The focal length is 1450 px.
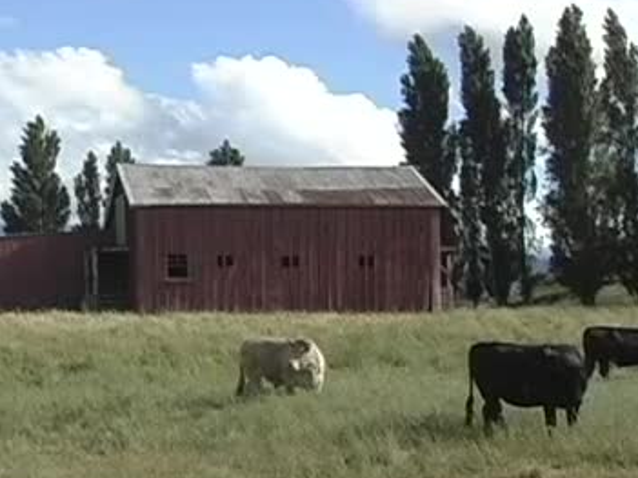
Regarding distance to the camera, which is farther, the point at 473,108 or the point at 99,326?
the point at 473,108

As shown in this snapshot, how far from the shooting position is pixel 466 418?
17438 millimetres

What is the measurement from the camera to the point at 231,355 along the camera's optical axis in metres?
30.7

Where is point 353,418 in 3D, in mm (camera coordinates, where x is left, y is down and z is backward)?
(-406, 2116, -17019)

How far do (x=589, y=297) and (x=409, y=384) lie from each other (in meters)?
37.1

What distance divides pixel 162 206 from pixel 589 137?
72.5 feet

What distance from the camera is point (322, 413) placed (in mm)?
18011

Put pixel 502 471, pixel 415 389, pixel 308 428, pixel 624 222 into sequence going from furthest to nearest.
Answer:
1. pixel 624 222
2. pixel 415 389
3. pixel 308 428
4. pixel 502 471

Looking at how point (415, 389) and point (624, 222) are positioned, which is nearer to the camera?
point (415, 389)

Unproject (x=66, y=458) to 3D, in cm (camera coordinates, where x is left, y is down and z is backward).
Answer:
(268, 234, -1530)

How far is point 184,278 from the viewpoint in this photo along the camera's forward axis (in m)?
47.6

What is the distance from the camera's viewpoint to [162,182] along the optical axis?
1985 inches

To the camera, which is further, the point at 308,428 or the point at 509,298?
the point at 509,298

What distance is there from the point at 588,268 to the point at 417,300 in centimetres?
1249

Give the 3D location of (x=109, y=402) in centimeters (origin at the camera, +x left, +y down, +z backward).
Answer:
(301, 235, -2076)

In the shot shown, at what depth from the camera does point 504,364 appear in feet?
60.8

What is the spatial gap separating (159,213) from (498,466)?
115 feet

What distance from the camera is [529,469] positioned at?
13.5 meters

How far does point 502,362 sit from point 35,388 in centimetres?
1016

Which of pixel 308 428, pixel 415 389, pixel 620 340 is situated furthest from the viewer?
pixel 620 340

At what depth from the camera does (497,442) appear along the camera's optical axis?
15268 millimetres

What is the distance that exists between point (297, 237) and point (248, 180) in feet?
11.7

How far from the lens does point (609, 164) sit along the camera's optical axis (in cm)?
6093
